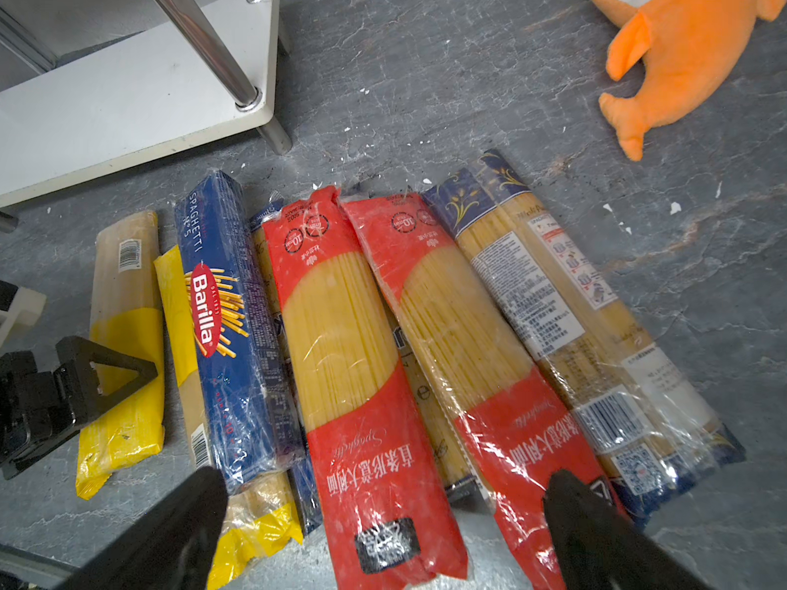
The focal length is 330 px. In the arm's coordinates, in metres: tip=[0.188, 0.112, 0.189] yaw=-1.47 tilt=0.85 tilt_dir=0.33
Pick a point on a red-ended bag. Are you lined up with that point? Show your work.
Red-ended bag: at (393, 537)
Spot straight below the gripper: (435, 448)
Offset right in the image ≈ -0.025 m
Offset up in the image ≈ -0.044 m
Image right, in the arm's axes = (cos(yaw), sin(yaw)) = (cos(-1.47), sin(-1.47)) = (0.101, -0.995)
Image up, in the arm's axes = (-sin(yaw), cos(yaw)) = (0.995, 0.101)
Move = offset right * image right + offset up * image up = -0.025 * (0.101, -0.995) + (-0.044) * (0.995, 0.101) = (-0.046, 0.020) m
Goal = tip + move = (0.188, 0.112) + (-0.046, 0.020) = (0.142, 0.132) m
Distance to move = sqrt((-0.046)^2 + 0.020^2) = 0.050 m
Lined up (within 0.02 m)? 0.050 >= 0.02, so no
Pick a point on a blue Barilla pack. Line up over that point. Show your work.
Blue Barilla pack: at (248, 399)
Spot straight below the gripper: (435, 448)
Offset right in the image ≈ -0.131 m
Offset up in the image ≈ 0.030 m
Image right, in the arm's axes = (cos(yaw), sin(yaw)) = (cos(-1.47), sin(-1.47)) = (0.101, -0.995)
Image up, in the arm's axes = (-sin(yaw), cos(yaw)) = (0.995, 0.101)
Move = offset right * image right + offset up * image up = -0.131 * (0.101, -0.995) + 0.030 * (0.995, 0.101) = (0.017, 0.133) m
Goal = tip + move = (0.188, 0.112) + (0.017, 0.133) = (0.205, 0.245) m
Distance to move = sqrt(0.017^2 + 0.133^2) = 0.134 m
Lined up before the move (within 0.02 m)? 0.134 >= 0.02, so no
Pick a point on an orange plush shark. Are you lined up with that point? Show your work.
Orange plush shark: at (687, 34)
Spot straight below the gripper: (435, 448)
Offset right in the image ≈ 0.212 m
Offset up in the image ≈ 0.276 m
Image right, in the arm's axes = (cos(yaw), sin(yaw)) = (cos(-1.47), sin(-1.47)) = (0.101, -0.995)
Image up, in the arm's axes = (-sin(yaw), cos(yaw)) = (0.995, 0.101)
Move = offset right * image right + offset up * image up = 0.212 * (0.101, -0.995) + 0.276 * (0.995, 0.101) = (0.296, -0.183) m
Goal = tip + move = (0.188, 0.112) + (0.296, -0.183) = (0.484, -0.071) m
Distance to move = sqrt(0.296^2 + (-0.183)^2) = 0.348 m
Lined up (within 0.02 m)? 0.348 >= 0.02, so no
